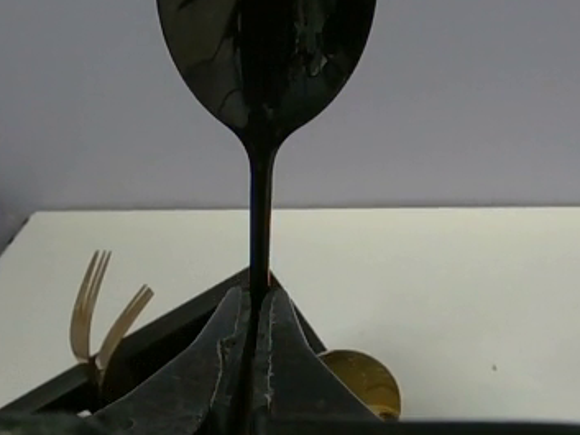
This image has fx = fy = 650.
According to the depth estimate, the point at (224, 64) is 12.2 cm from the camera.
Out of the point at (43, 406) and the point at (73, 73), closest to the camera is the point at (43, 406).
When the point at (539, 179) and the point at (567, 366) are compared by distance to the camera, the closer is the point at (567, 366).
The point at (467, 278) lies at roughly 45.7 cm from the camera.
